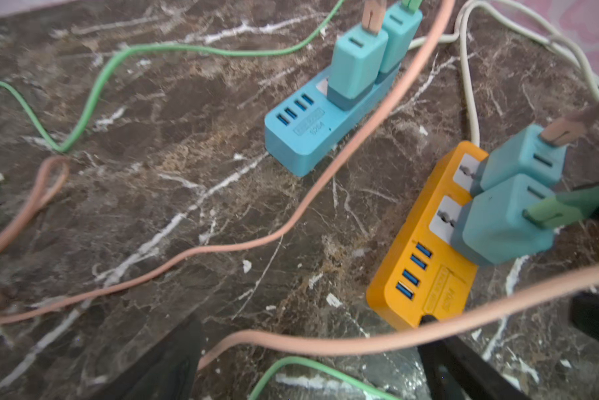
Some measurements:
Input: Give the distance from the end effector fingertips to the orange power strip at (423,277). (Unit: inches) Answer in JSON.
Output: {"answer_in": 3.6}
